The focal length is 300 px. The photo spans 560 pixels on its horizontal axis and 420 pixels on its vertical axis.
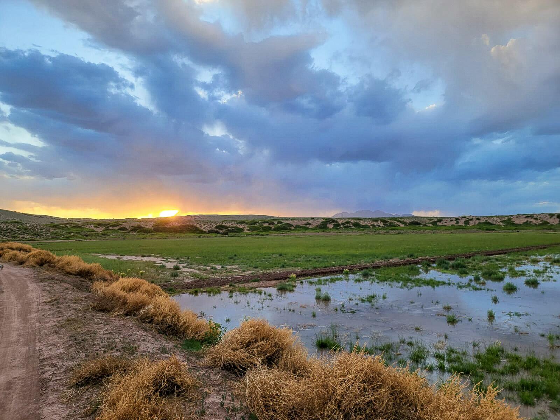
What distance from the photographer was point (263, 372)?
6.31 meters

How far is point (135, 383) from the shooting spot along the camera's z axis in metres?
5.59

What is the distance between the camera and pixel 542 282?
1984 cm

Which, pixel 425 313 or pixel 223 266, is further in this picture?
pixel 223 266

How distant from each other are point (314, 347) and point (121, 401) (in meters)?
6.02

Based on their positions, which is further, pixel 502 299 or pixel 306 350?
pixel 502 299

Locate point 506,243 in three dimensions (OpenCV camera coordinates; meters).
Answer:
(37.59, 5.49, 49.72)

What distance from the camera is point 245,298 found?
16.9 metres

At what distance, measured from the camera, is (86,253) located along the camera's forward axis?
39.9 m

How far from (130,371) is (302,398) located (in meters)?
3.74

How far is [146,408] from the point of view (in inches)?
200

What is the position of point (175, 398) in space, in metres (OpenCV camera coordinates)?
(-2.06, 3.73, 5.91)

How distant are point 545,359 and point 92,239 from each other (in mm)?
88162

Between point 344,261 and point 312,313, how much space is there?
1809 cm

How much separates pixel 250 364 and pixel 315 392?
120 inches

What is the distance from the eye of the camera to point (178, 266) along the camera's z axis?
1122 inches

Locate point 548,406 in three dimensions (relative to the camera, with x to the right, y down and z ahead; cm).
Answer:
(551, 404, 614)

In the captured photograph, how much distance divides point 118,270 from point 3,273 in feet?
23.2

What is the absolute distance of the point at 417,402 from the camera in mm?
4809

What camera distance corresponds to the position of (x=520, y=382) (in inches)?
275

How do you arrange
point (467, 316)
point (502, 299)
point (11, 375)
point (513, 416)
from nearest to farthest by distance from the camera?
point (513, 416) < point (11, 375) < point (467, 316) < point (502, 299)

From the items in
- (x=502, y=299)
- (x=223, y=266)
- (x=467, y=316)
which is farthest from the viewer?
(x=223, y=266)

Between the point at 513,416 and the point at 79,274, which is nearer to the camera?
the point at 513,416
